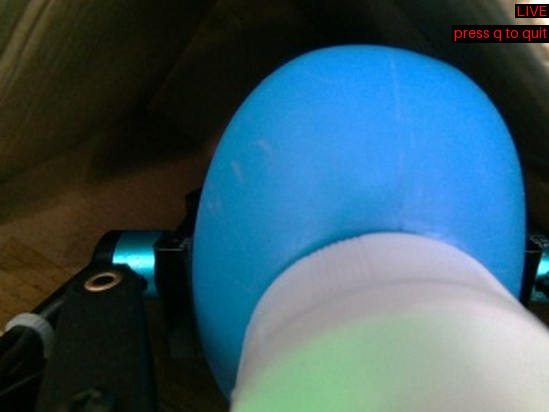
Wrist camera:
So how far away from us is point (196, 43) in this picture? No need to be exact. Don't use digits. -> one hundred ninety-two millimetres
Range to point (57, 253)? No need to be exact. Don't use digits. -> eighty-one millimetres
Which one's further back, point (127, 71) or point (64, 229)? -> point (127, 71)
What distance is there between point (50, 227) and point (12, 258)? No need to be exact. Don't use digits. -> twelve millimetres
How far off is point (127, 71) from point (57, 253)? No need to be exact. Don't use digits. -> seventy-two millimetres
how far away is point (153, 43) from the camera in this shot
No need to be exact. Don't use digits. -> one hundred thirty-four millimetres
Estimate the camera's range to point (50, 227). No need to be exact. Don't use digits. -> ninety-four millimetres
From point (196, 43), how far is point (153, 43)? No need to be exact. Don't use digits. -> sixty-four millimetres
